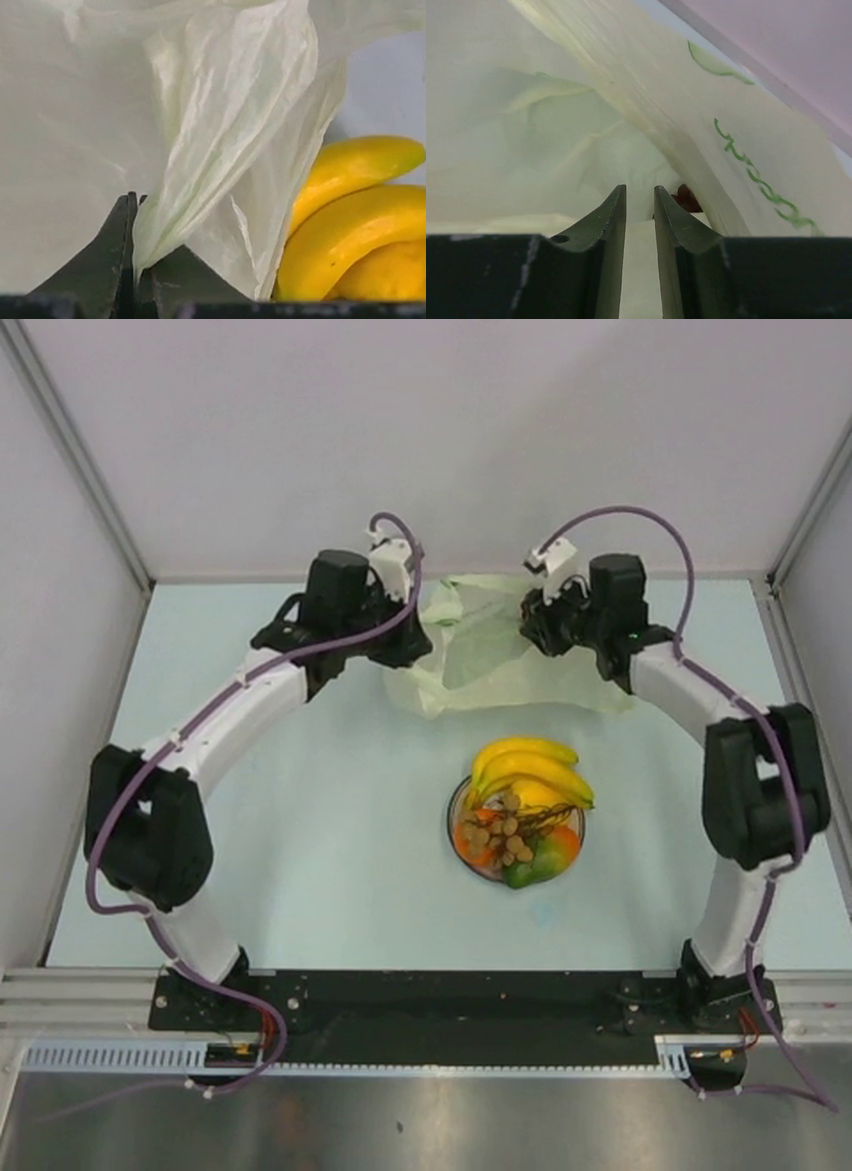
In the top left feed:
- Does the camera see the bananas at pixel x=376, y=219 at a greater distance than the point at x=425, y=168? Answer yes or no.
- No.
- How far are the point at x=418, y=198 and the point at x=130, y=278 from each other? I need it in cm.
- 29.0 cm.
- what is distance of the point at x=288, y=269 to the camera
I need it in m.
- 0.315 m.
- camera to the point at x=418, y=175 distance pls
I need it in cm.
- 44.2 cm.
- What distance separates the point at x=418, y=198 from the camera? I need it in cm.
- 34.2 cm.
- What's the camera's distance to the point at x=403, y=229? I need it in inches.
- 13.2 in.
